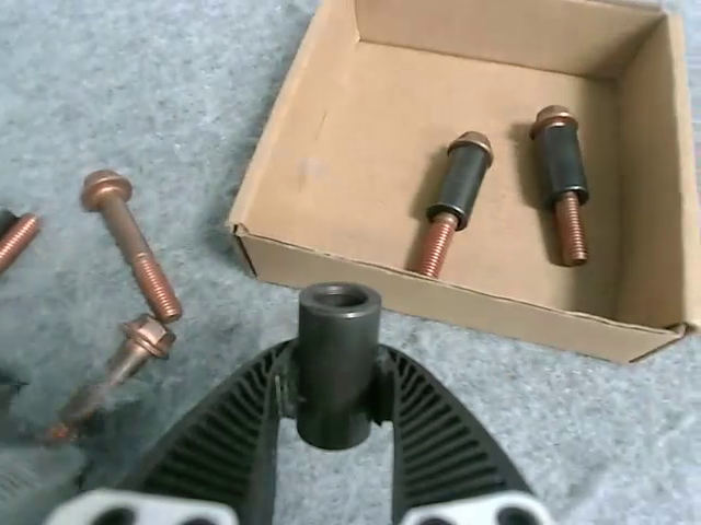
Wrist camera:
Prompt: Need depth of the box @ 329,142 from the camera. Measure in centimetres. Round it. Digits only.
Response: 23

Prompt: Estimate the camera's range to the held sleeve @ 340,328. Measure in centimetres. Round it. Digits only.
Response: 11

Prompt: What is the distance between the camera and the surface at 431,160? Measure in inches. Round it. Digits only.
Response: 9

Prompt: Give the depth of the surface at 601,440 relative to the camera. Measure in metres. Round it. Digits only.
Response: 0.17

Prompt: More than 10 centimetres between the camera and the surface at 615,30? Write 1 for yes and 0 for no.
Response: 1

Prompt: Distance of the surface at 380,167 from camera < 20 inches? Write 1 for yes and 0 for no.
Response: 1

